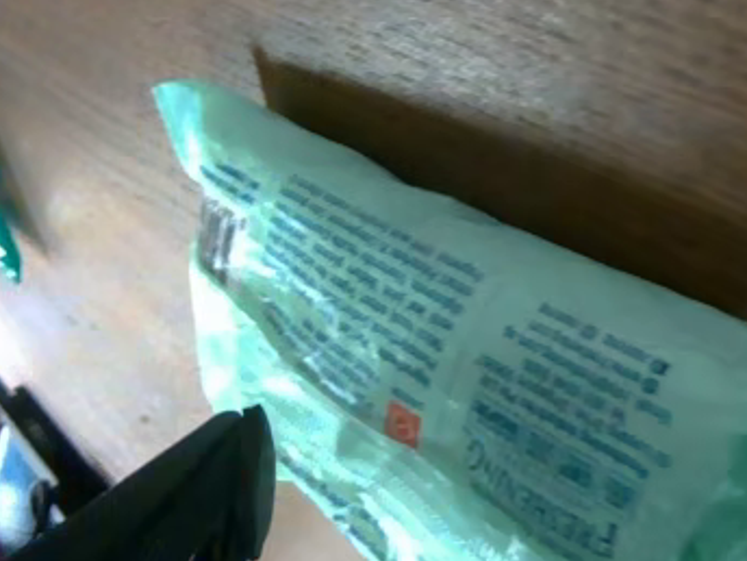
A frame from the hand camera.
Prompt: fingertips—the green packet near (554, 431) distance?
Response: 21 mm.

